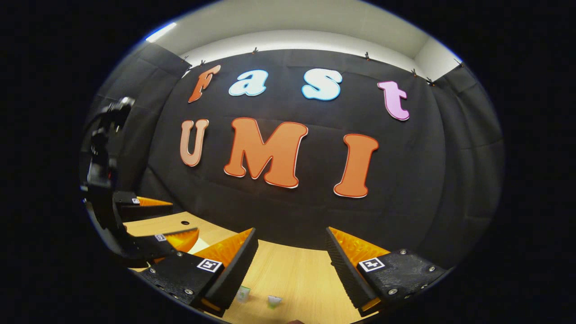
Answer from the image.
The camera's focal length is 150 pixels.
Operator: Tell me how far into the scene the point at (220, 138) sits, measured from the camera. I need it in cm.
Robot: 63.1 cm
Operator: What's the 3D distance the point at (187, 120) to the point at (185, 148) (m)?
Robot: 0.192 m
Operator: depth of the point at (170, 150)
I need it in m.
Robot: 0.708 m
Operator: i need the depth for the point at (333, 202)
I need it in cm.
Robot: 55.7 cm
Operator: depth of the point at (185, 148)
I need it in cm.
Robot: 69.0 cm
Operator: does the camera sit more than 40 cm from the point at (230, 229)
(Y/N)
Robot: Y
